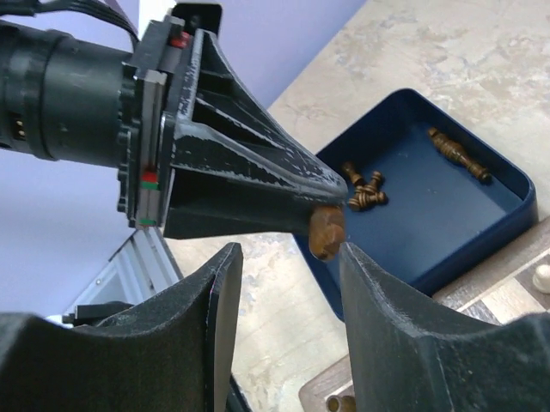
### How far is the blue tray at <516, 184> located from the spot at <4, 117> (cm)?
33.7 centimeters

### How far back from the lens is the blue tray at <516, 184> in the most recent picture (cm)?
29.3 centimeters

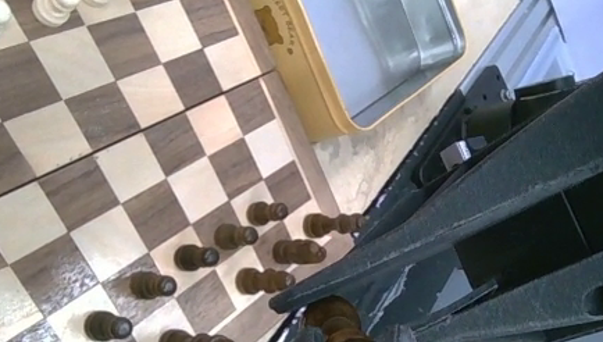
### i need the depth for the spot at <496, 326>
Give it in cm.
14.7 centimeters

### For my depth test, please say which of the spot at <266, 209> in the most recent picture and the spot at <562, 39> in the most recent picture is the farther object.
the spot at <562, 39> in the most recent picture

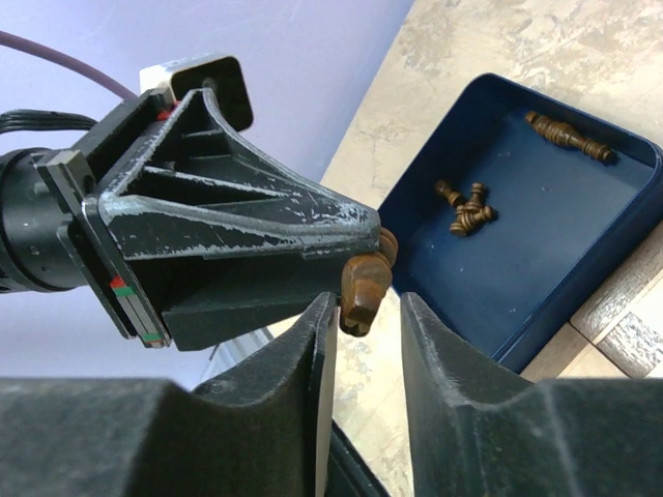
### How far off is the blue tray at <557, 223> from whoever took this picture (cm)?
32.8 centimeters

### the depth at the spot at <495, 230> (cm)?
37.0 centimeters

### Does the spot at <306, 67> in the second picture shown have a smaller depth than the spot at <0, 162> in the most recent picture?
no

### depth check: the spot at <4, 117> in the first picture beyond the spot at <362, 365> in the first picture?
yes

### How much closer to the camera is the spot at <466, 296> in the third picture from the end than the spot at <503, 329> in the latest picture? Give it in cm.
5.5 centimeters

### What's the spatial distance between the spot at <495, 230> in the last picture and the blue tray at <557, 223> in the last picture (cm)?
5.4 centimeters

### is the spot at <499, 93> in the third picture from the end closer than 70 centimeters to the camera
yes

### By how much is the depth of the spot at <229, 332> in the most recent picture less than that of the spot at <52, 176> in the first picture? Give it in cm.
37.1 centimeters

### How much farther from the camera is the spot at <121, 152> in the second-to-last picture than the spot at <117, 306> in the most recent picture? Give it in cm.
17.6 centimeters

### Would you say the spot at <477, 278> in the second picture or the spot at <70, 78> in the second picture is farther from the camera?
the spot at <70, 78> in the second picture

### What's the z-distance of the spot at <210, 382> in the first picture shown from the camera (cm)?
9.1 centimeters

